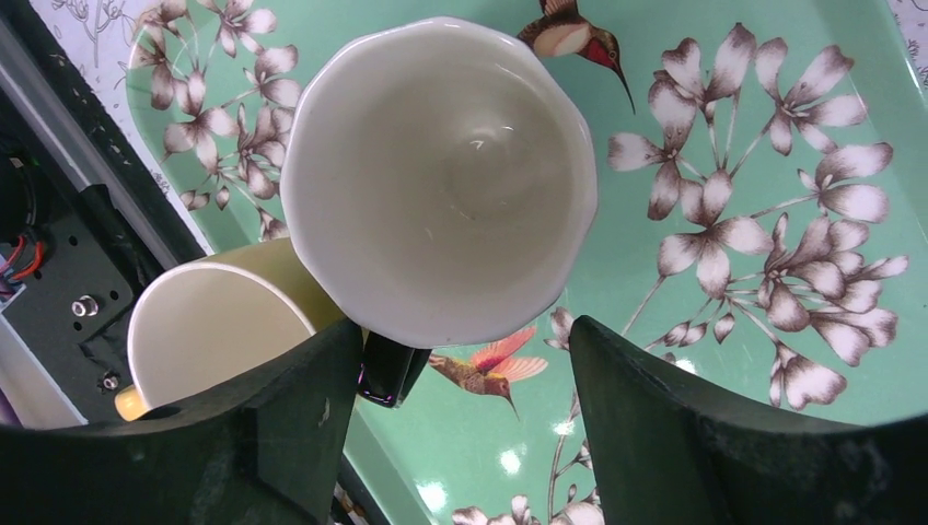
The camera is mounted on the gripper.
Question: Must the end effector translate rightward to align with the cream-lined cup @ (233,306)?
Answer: no

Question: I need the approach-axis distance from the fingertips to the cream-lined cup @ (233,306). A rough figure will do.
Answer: about 31 mm

